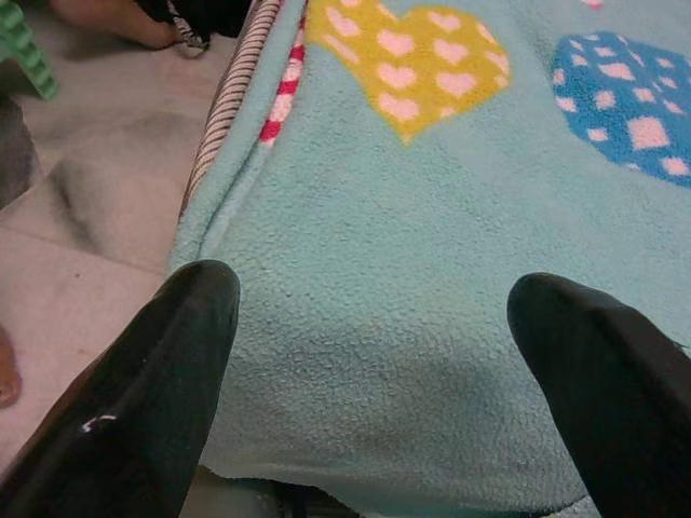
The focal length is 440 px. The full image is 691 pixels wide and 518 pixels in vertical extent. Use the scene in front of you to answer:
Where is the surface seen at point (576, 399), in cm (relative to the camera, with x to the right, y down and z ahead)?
(4.0, 2.5, 7.8)

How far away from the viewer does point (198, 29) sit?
87.7cm

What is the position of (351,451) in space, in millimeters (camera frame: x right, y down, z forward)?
(1, 70, 160)

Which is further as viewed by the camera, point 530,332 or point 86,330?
point 86,330

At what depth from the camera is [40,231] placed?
64.4 cm

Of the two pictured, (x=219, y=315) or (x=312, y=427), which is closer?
(x=219, y=315)

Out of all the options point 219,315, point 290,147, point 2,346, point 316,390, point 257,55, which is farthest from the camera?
point 2,346

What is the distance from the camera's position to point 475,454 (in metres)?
0.157

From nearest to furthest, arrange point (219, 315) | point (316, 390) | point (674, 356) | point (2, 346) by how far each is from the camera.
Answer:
point (674, 356) → point (219, 315) → point (316, 390) → point (2, 346)

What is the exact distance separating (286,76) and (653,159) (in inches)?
7.24

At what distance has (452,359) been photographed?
0.144m

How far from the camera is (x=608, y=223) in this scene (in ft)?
0.597

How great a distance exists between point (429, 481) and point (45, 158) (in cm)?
79.9

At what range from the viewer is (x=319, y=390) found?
14.6 cm

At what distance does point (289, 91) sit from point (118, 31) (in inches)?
30.89

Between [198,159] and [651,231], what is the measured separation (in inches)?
7.54

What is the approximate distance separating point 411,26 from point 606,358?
0.756 ft

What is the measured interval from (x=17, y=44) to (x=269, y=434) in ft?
2.761

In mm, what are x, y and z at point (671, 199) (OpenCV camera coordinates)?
(146, -28, 199)

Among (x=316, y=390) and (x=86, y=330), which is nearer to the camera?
(x=316, y=390)

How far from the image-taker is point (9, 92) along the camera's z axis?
2.513ft

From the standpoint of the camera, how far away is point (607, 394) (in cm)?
6.9

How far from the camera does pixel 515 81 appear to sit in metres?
0.233
